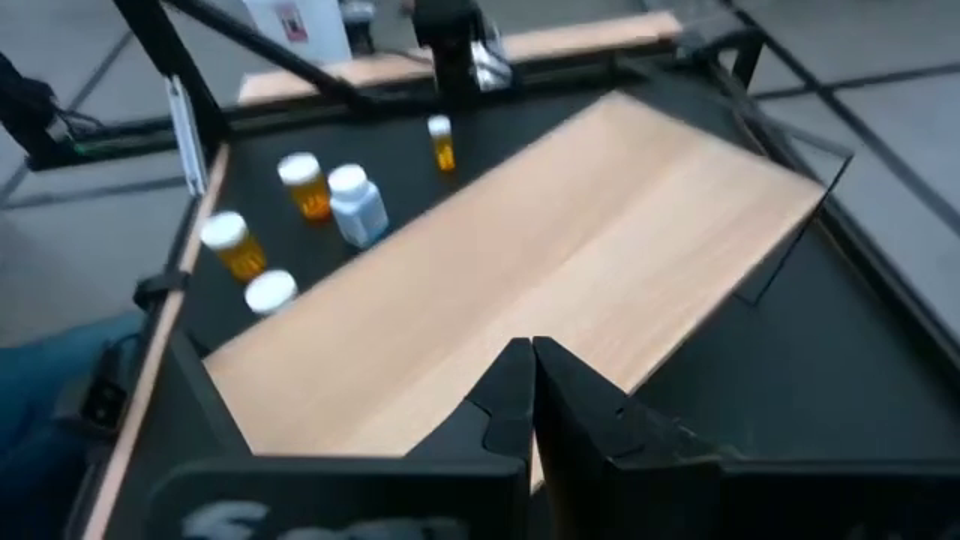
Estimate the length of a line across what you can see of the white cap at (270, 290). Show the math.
Real size: about 4.3 cm
Edges: (250, 305), (291, 277)
Size in pixels = sqrt((291 - 250)^2 + (305 - 277)^2) = 50 px
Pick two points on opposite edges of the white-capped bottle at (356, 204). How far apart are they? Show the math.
Real size: about 5.4 cm
Edges: (333, 214), (380, 196)
Size in pixels = sqrt((380 - 333)^2 + (214 - 196)^2) = 50 px
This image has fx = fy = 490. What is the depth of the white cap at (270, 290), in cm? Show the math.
Distance from the camera = focal length * real size / size in pixels = 490 * 4.3 / 50 = 42.1 cm
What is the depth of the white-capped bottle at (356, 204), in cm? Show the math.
Distance from the camera = focal length * real size / size in pixels = 490 * 5.4 / 50 = 52.9 cm
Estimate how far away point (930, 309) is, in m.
0.421
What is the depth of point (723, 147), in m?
0.389
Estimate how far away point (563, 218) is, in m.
0.361
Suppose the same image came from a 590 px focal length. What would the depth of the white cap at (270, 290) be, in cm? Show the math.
Distance from the camera = focal length * real size / size in pixels = 590 * 4.3 / 50 = 50.7 cm
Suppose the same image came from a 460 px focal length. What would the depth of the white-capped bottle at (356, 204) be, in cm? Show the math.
Distance from the camera = focal length * real size / size in pixels = 460 * 5.4 / 50 = 49.7 cm
